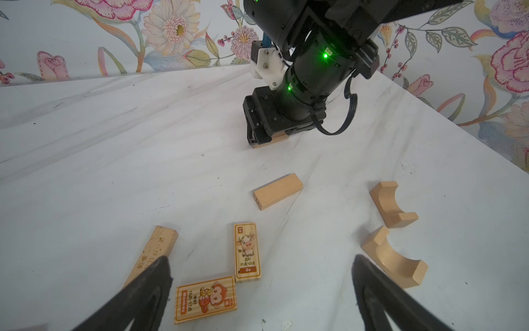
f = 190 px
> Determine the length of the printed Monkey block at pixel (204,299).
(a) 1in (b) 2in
b
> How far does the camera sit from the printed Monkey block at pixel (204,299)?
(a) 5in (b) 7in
b
